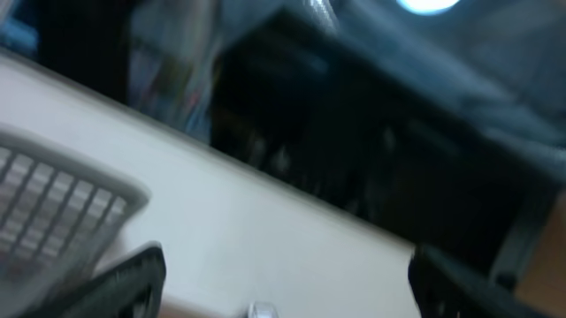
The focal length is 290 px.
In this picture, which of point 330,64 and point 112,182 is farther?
point 330,64

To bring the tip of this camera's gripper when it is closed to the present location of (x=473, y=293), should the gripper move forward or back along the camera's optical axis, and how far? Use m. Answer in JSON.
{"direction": "back", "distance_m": 0.032}

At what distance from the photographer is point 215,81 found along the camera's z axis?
696mm

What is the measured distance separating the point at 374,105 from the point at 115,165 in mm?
670

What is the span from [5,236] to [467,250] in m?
1.142

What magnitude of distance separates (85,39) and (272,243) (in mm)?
654

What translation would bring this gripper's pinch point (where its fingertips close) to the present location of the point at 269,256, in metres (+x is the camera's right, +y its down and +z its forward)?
(-0.041, 0.222, 0.660)

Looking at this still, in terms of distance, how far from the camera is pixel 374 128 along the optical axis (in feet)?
2.600

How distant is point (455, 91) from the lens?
0.825 m

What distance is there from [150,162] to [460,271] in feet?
2.311

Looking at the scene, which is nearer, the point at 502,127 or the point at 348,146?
the point at 348,146

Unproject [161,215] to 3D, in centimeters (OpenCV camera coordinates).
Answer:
(-29.9, 13.6, 69.1)

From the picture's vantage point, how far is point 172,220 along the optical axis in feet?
2.288

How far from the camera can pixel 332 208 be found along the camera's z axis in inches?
31.04

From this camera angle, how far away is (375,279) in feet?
2.717

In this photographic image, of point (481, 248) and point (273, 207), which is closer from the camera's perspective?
point (273, 207)

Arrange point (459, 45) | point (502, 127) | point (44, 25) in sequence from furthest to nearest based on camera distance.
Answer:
point (502, 127), point (459, 45), point (44, 25)

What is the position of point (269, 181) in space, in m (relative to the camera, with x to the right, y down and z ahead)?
(-0.041, 0.056, 0.739)

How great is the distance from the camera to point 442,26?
2.554ft

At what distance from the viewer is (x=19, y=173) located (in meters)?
0.503

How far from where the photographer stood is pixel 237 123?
0.716 meters

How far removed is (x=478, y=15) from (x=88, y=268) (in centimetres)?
107.8

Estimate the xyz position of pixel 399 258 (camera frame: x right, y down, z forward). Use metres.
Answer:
(0.334, 0.290, 0.838)

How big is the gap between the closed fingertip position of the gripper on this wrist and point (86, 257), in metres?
0.318

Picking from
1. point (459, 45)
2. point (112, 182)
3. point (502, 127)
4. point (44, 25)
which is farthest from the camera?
point (502, 127)

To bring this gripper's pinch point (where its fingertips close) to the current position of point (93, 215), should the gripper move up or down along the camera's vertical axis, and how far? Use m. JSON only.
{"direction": "down", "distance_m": 0.069}

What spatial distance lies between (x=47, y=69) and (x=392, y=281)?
1.032 metres
